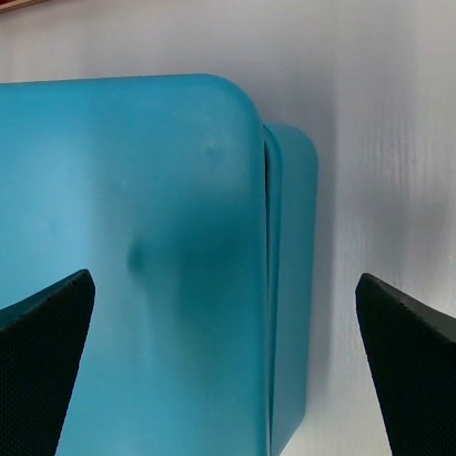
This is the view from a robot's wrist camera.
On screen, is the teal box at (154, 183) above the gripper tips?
yes
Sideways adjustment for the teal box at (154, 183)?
left: 0.025 metres
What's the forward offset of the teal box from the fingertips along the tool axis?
0.034 metres
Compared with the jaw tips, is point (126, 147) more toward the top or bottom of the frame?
top
